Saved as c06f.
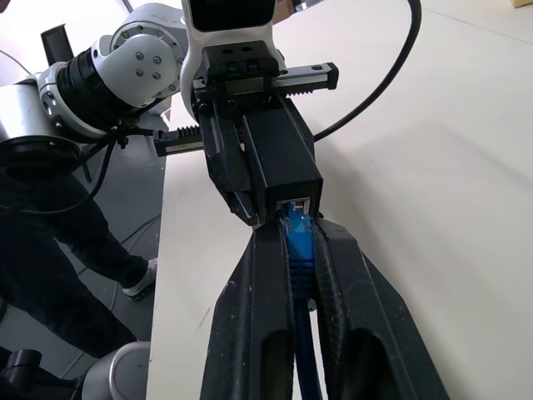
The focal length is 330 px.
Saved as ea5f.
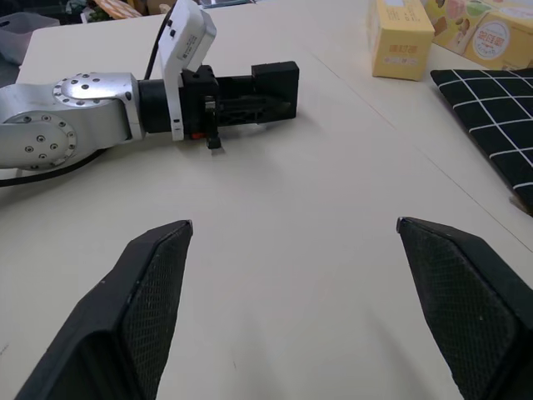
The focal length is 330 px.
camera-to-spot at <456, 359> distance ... 7.3cm
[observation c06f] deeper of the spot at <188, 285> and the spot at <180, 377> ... the spot at <188, 285>
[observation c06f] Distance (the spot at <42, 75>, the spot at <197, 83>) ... 17.0cm
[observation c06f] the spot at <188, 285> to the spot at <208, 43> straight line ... 17.4cm
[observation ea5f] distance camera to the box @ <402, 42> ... 38.4cm
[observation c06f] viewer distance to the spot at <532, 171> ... 21.1cm
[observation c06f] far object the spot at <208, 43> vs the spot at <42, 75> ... the spot at <42, 75>
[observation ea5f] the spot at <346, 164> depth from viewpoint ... 30.5cm
